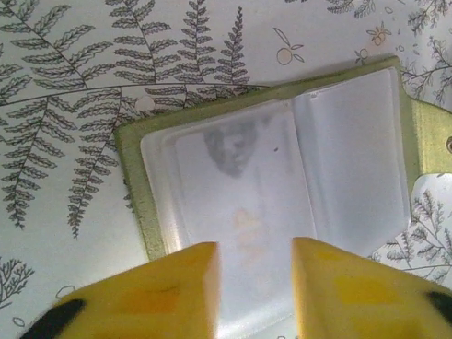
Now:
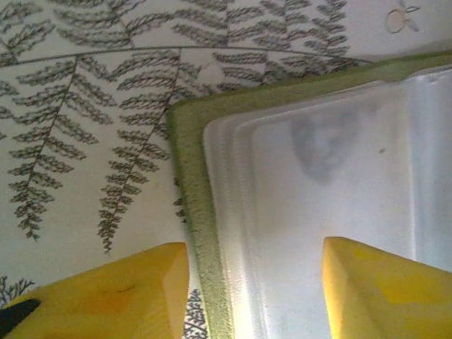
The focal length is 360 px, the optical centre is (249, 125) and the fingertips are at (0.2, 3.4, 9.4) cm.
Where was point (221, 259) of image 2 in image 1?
[163, 239]
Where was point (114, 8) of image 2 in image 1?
[72, 63]
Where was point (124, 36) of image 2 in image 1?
[80, 81]
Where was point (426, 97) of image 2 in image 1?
[310, 109]
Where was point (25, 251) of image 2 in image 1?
[14, 237]
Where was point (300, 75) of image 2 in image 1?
[213, 99]
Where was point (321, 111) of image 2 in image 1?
[226, 123]
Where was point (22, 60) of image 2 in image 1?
[10, 101]
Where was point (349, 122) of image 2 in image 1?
[248, 130]
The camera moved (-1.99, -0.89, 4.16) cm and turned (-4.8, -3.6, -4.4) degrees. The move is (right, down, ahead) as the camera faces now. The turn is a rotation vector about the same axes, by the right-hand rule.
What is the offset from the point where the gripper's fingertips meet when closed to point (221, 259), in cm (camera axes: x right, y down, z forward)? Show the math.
Match in image 1: (163, 239)
Lens distortion: small
With the camera's turn undone = (163, 239) rotated by (4.8, 3.6, 4.4) degrees = (181, 200)
Disparity in y = 200 - 259 = -59 px
Pixels from centre = 200 - 125 = 75 px
Depth = (focal length × move down - pixels from centre × move ahead) / disparity = (360 × (-0.89) - 75 × 4.16) / (-59) = (-320.4 - 312) / (-59) = -632.4 / (-59) = 10.7 cm
Right of the camera = (x - centre x) × depth / focal length = (221 - 249) × 10.7 / 360 = -0.8 cm
Down from the camera = (y - centre y) × depth / focal length = (259 - 125) × 10.7 / 360 = 4.0 cm
Offset = (right, down, depth) - fingertips = (-0.8, 4.0, 10.7) - (0.2, 3.4, 9.4) = (-1.0, 0.6, 1.3) cm
Between the fingers? maybe
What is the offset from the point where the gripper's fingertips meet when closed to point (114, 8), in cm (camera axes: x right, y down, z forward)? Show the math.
Match in image 1: (72, 63)
Lens distortion: small
With the camera's turn undone = (72, 63) rotated by (4.8, 3.6, 4.4) degrees = (102, 21)
Disparity in y = 21 - 8 = 13 px
Pixels from centre = 21 - 125 = -104 px
Depth = (focal length × move down - pixels from centre × move ahead) / disparity = (360 × (-0.89) - (-104) × 4.16) / 13 = (-320.4 - (-432.64)) / 13 = 112.24 / 13 = 8.6 cm
Right of the camera = (x - centre x) × depth / focal length = (114 - 249) × 8.6 / 360 = -3.2 cm
Down from the camera = (y - centre y) × depth / focal length = (8 - 125) × 8.6 / 360 = -2.8 cm
Offset = (right, down, depth) - fingertips = (-3.2, -2.8, 8.6) - (0.2, 3.4, 9.4) = (-3.4, -6.2, -0.8) cm
Between the fingers? no
